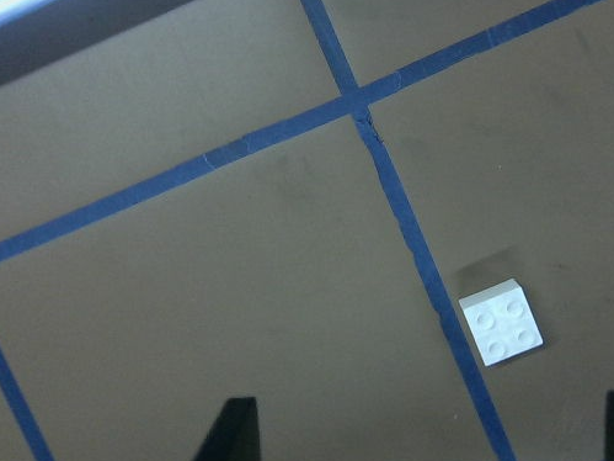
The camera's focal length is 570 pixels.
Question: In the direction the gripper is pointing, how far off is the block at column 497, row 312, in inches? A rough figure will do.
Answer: about 5in

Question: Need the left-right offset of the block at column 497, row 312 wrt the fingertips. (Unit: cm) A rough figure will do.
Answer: right 4cm

